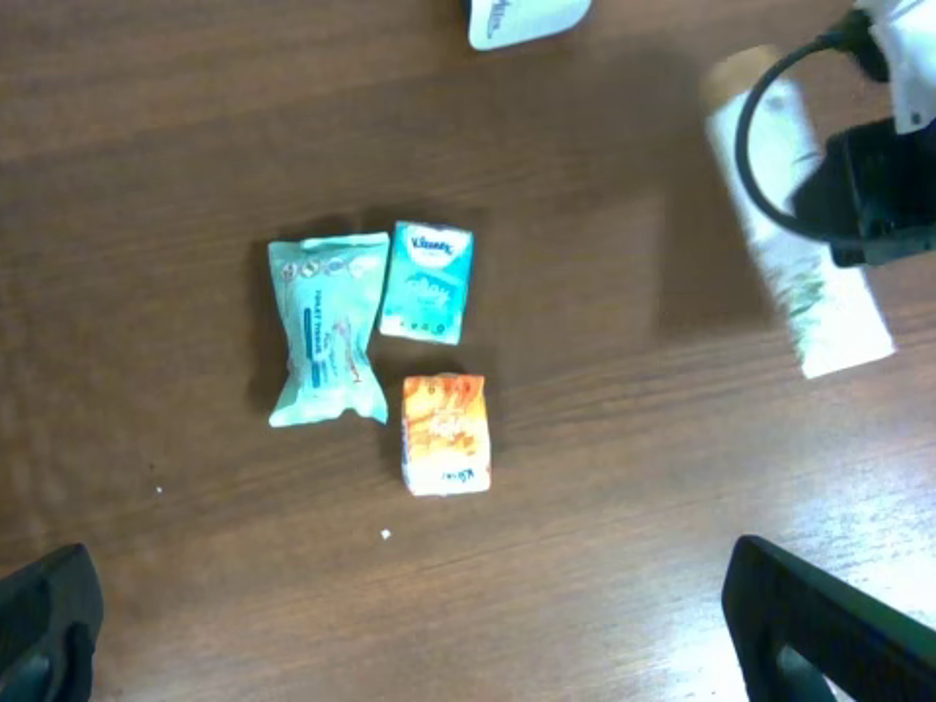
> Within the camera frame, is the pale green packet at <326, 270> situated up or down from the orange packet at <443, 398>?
up
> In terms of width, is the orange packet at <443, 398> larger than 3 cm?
yes
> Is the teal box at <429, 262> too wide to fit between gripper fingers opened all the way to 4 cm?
yes
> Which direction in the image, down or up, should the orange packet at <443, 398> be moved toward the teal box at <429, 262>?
up
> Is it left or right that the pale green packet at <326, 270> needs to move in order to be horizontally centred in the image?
right
